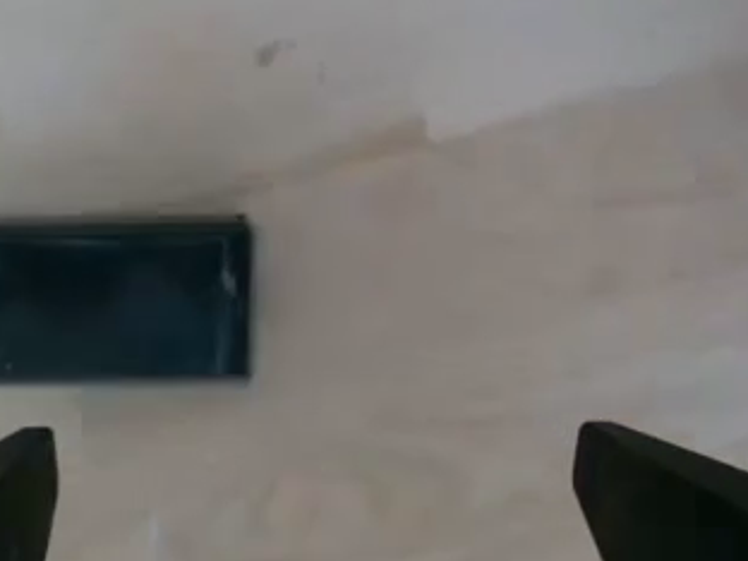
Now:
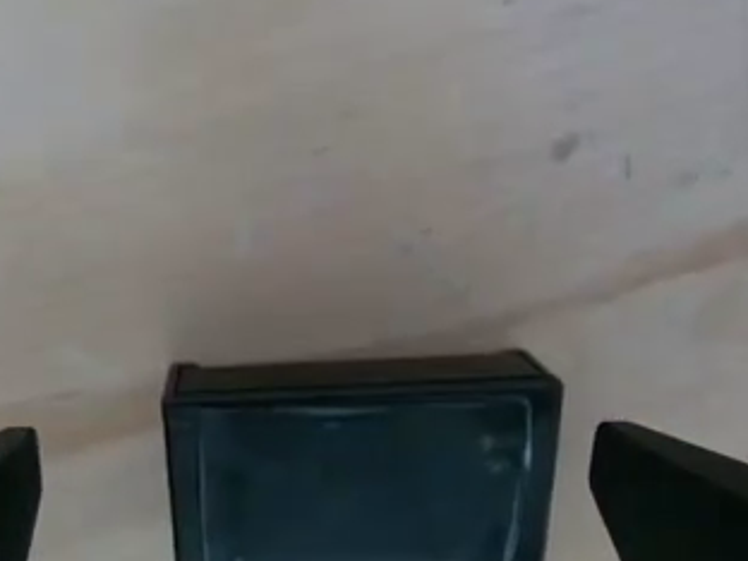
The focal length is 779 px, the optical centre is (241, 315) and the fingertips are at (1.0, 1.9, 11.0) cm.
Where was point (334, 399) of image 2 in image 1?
[84, 235]
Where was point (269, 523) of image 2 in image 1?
[34, 335]
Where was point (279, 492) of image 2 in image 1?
[38, 308]
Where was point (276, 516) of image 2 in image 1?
[37, 328]
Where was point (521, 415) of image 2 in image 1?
[220, 251]
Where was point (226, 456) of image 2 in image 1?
out of view
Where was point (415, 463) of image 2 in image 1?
[144, 287]
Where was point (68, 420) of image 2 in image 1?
out of view
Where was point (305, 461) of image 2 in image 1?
[61, 283]
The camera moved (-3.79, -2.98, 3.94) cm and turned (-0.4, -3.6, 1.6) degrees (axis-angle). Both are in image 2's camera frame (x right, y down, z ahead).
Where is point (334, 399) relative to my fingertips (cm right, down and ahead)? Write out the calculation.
Match in image 1: (84, 235)
Lens distortion: small
Without the rotation = (84, 235) rotated by (0.4, 3.6, -1.6) degrees = (132, 234)
Shift in x = 132 - 334 = -202 px
Pixels from centre = 132 - 241 = -109 px
Depth = (focal length * move right - pixels from centre * move ahead) / shift = (779 * (-3.79) - (-109) * 3.94) / (-202) = (-2952.41 - (-429.46)) / (-202) = -2522.95 / (-202) = 12.5 cm
Right of the camera = (x - centre x) * depth / focal length = (334 - 241) * 12.5 / 779 = 1.5 cm
Down from the camera = (y - centre y) * depth / focal length = (399 - 315) * 12.5 / 779 = 1.3 cm
Offset = (right, down, depth) - fingertips = (1.5, 1.3, 12.5) - (1.0, 1.9, 11.0) = (0.5, -0.6, 1.5) cm
Would closing now pinch that exact spot? no
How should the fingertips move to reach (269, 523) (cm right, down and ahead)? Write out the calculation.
Match in image 1: (34, 335)
Lens distortion: small
Without the rotation = (34, 335) rotated by (0.4, 3.6, -1.6) degrees = (86, 334)
Shift in y = 334 - 523 = -189 px
Pixels from centre = 334 - 315 = 19 px
Depth = (focal length * move down - pixels from centre * move ahead) / shift = (779 * (-2.98) - 19 * 3.94) / (-189) = (-2321.42 - 74.86) / (-189) = -2396.28 / (-189) = 12.7 cm
Right of the camera = (x - centre x) * depth / focal length = (269 - 241) * 12.7 / 779 = 0.5 cm
Down from the camera = (y - centre y) * depth / focal length = (523 - 315) * 12.7 / 779 = 3.4 cm
Offset = (right, down, depth) - fingertips = (0.5, 3.4, 12.7) - (1.0, 1.9, 11.0) = (-0.5, 1.5, 1.7) cm
Would closing now pinch that exact spot? no
